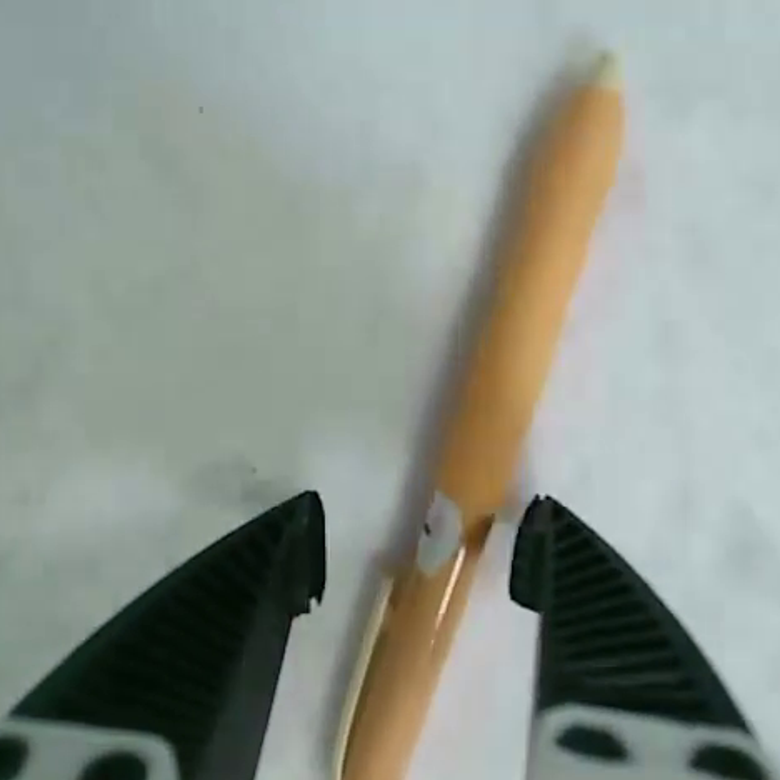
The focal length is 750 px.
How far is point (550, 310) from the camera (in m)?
0.142
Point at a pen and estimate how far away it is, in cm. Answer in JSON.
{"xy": [415, 617], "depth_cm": 16.2}
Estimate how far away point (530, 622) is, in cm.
17.1
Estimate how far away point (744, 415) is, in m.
0.152
